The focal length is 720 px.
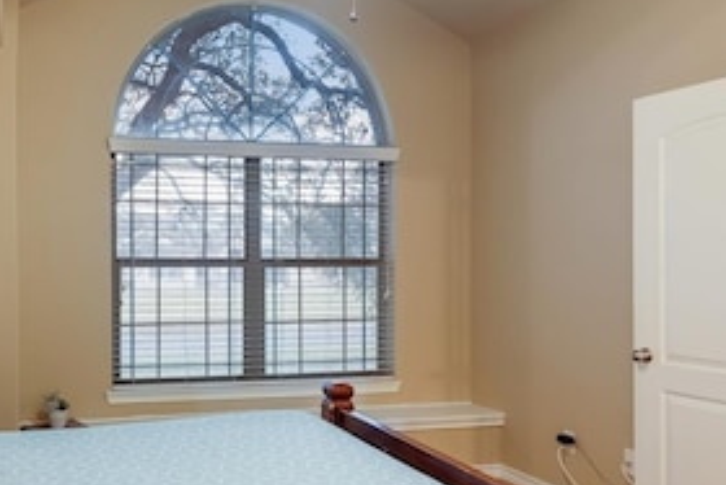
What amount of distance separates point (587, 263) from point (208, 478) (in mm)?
2496

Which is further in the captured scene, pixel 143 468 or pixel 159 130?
pixel 159 130

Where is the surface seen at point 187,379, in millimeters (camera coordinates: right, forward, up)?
(-984, 3916, -769)

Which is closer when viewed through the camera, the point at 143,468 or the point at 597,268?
the point at 143,468

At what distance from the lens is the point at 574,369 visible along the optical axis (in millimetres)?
3862

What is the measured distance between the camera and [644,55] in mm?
3532

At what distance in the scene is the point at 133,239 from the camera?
3.79m

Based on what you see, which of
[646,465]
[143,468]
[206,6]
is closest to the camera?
[143,468]

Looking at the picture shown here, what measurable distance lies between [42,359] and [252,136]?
1.70 m

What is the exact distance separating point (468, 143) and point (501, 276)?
82 centimetres

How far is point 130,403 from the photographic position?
11.9 ft

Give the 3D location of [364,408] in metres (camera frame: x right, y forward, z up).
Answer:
(-0.03, 4.29, -0.96)

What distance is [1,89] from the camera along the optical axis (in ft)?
10.0

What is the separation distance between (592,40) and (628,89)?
0.35 metres

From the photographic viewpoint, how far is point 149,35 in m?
3.76

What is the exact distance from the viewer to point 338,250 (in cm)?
433

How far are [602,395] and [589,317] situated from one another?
14.2 inches

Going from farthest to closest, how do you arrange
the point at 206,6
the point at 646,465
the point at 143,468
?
the point at 206,6
the point at 646,465
the point at 143,468

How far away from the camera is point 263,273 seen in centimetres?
416

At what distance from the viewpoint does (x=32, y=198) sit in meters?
3.46

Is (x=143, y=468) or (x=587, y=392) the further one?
(x=587, y=392)

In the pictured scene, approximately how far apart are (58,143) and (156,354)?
1265 mm

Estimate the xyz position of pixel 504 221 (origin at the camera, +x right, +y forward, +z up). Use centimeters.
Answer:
(72, 431, 11)
